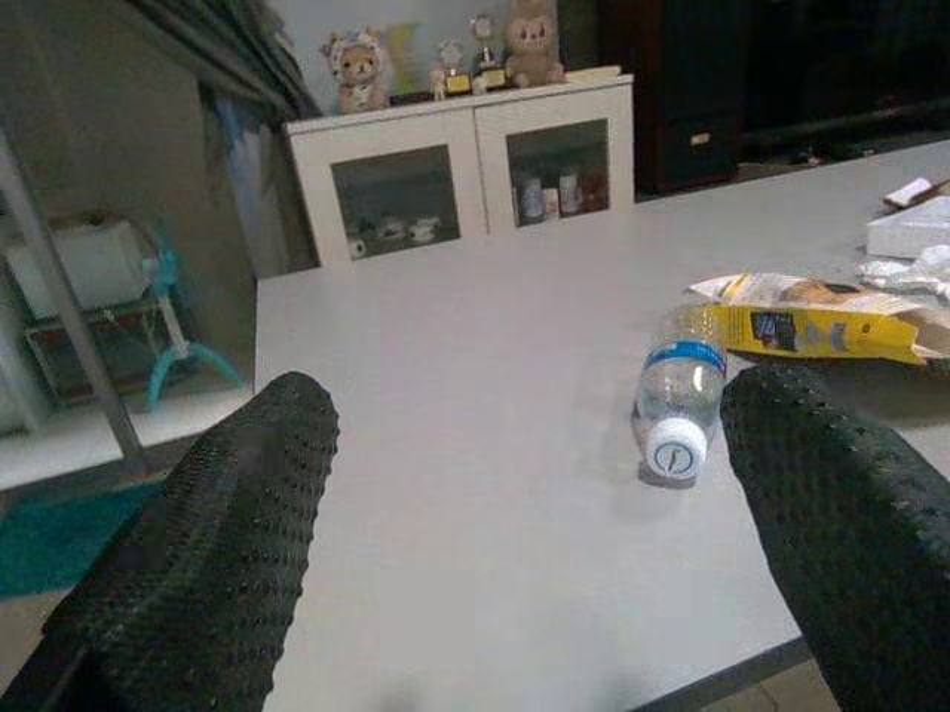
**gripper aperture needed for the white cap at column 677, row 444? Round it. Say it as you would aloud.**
three centimetres

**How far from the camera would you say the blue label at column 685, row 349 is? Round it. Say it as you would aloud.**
thirty-six centimetres

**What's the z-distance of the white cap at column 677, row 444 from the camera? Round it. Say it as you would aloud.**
thirty centimetres

